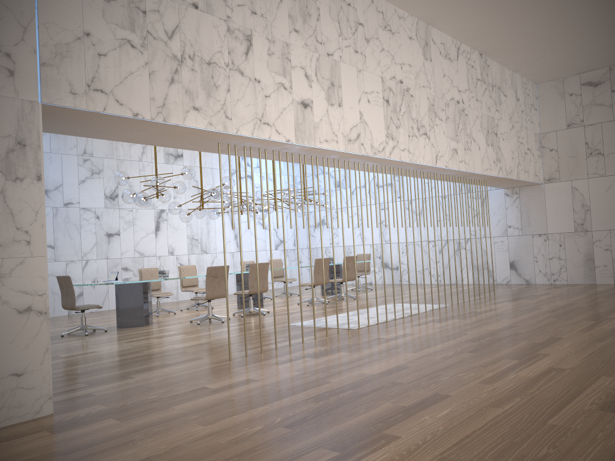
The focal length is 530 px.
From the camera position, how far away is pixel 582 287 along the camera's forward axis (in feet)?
39.3

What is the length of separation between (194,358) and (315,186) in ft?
41.1

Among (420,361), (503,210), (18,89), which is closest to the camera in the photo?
(18,89)

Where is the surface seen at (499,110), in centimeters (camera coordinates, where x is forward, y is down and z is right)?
(1145, -259, 414)

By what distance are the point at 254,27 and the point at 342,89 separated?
166 centimetres

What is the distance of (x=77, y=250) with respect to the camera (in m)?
12.5

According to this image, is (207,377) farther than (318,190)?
No

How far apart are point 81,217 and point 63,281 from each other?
4.28 meters

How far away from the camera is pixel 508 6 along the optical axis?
8.78m

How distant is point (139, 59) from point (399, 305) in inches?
274

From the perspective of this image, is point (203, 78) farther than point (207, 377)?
Yes

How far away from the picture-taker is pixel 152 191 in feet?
46.4

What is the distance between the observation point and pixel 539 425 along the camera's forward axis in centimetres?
333

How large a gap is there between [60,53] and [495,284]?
39.9 ft

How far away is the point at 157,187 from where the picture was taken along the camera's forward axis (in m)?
9.50

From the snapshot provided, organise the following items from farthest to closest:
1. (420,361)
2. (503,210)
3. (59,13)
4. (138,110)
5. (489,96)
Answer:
(503,210) → (489,96) → (420,361) → (138,110) → (59,13)

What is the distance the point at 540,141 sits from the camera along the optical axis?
13.3 meters

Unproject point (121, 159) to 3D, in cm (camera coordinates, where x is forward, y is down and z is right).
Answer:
(1352, -179, -472)

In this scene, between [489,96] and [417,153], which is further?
[489,96]

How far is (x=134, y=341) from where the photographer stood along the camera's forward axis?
7776 millimetres

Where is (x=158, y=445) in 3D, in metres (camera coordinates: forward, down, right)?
(3.38, 1.36, -0.94)

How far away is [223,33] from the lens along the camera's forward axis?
19.0ft

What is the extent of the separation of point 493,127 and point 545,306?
4038mm
